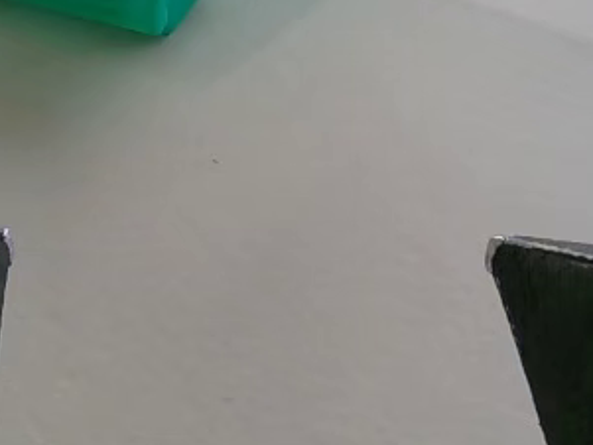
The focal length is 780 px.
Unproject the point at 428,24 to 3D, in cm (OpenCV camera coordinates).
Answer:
(4.4, -6.7, 27.1)

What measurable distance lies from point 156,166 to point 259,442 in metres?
0.09

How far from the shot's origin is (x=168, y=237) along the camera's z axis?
217mm

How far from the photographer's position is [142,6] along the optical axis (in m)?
0.24

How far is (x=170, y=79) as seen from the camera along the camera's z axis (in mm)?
257

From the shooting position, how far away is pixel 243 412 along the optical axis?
0.18 m

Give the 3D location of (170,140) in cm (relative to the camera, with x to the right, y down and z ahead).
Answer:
(-4.0, -2.5, 24.0)

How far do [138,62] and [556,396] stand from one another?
20.5 cm

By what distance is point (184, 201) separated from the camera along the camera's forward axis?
0.23 meters

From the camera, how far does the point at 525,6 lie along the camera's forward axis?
0.28 meters

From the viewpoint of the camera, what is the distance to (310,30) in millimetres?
270

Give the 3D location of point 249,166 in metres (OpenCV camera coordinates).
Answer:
(-0.015, -0.017, 0.233)

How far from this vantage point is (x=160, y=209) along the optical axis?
0.22 metres

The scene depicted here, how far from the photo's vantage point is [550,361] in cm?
9.2
